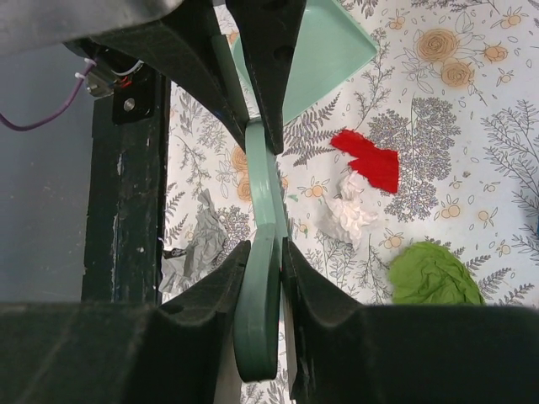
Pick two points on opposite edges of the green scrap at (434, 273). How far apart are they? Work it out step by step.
Real span ≈ 6.3 cm
Opposite edges: (389, 273), (468, 273)
Span in pixels = 468 - 389 = 79 px
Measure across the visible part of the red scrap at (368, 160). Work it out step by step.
Real span ≈ 7.8 cm
Opposite edges: (330, 142), (398, 175)
Span in pixels = √((398 - 330)² + (175 - 142)²) = 76 px
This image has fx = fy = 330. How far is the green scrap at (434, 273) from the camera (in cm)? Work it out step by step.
Distance = focal length · real span / span in pixels = 330 · 6.3 / 79 = 26.3 cm
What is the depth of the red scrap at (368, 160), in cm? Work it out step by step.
Distance = focal length · real span / span in pixels = 330 · 7.8 / 76 = 33.9 cm
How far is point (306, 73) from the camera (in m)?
0.393
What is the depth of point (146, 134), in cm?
46.5
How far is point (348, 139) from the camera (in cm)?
35.4
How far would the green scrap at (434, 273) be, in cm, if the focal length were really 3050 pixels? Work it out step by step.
Distance = focal length · real span / span in pixels = 3050 · 6.3 / 79 = 243.2 cm
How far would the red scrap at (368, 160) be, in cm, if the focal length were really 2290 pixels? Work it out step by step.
Distance = focal length · real span / span in pixels = 2290 · 7.8 / 76 = 235.0 cm
